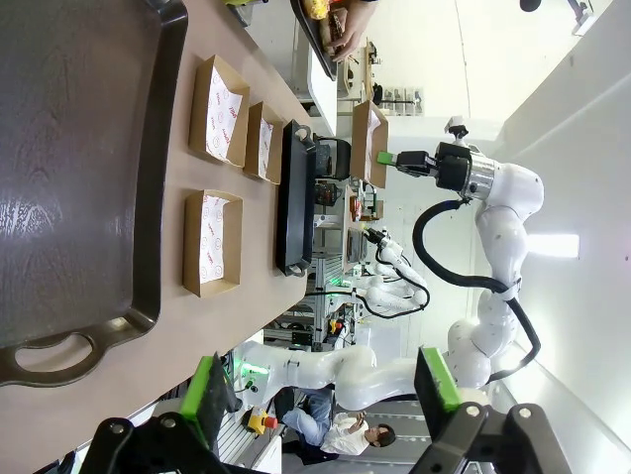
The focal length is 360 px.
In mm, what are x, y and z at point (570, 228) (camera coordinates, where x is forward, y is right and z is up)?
(2396, 2062, 75)

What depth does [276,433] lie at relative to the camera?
3.970ft

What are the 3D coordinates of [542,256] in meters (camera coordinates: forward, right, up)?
(2.827, 2.075, -0.170)

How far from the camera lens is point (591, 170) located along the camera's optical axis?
2106mm

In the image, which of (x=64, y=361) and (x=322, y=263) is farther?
(x=322, y=263)

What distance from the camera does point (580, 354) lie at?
6.455 feet

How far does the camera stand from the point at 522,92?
12.374 feet

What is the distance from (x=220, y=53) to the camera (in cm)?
51.5

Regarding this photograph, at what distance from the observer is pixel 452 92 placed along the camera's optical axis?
422.7cm

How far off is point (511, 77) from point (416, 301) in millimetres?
3367

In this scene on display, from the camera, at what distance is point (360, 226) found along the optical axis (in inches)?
115.08

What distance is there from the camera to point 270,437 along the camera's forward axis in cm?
115.4

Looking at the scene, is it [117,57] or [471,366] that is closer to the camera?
[117,57]

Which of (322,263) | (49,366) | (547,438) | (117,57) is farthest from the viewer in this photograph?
(322,263)

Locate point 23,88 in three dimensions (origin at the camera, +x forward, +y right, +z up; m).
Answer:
(0.192, -0.225, 0.115)

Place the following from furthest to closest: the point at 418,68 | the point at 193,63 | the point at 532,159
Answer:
the point at 418,68, the point at 532,159, the point at 193,63

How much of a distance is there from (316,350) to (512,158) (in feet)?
10.16

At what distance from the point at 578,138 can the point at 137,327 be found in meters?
3.18

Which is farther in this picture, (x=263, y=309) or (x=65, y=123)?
(x=263, y=309)

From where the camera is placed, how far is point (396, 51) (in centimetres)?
438.1

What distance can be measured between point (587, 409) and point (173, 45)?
277.0 cm

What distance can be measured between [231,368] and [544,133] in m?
3.43

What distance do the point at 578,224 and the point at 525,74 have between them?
251.4 centimetres
